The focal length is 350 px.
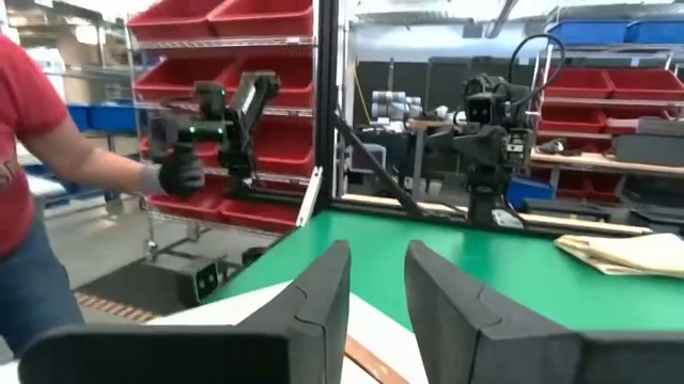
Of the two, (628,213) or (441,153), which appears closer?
(441,153)

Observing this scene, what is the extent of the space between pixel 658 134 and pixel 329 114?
2.902 meters

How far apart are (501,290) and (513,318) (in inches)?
19.48

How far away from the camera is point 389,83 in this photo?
14.420 feet

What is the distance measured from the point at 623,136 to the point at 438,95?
2.015 m

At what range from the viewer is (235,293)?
45.4 centimetres

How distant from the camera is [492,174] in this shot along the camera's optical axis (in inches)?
27.56

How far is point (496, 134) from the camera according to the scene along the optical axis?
511 millimetres

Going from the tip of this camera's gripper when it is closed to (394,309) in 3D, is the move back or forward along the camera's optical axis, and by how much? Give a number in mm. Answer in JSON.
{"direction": "forward", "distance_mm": 330}

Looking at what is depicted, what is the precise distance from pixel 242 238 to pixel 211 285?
275.6 centimetres

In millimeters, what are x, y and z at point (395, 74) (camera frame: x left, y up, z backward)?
(-665, 1520, -4367)

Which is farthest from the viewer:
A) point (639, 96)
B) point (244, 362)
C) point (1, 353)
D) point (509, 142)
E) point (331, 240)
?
point (639, 96)

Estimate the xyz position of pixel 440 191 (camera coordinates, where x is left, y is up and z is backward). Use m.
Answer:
(-0.887, 0.023, -3.146)

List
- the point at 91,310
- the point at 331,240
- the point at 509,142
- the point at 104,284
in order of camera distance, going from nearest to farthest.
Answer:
the point at 509,142, the point at 331,240, the point at 91,310, the point at 104,284

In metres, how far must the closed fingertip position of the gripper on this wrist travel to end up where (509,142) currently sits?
0.489

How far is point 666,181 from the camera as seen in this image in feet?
8.817

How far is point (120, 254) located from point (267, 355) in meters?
3.195

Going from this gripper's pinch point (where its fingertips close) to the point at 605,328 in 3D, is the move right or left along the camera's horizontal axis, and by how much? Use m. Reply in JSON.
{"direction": "right", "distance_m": 0.311}

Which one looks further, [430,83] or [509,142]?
[430,83]

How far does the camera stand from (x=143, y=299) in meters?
2.113

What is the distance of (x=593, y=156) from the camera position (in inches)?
113.39

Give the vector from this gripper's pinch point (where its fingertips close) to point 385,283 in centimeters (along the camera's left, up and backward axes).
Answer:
(-5.1, -11.3, -39.8)

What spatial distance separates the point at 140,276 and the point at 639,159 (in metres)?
3.713

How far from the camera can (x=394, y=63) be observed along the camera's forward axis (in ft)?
14.295

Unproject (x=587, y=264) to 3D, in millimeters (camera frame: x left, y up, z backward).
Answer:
(-427, -123, -599)

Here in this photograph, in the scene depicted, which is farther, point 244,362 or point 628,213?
point 628,213

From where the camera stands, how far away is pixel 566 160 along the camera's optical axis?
279.0 centimetres
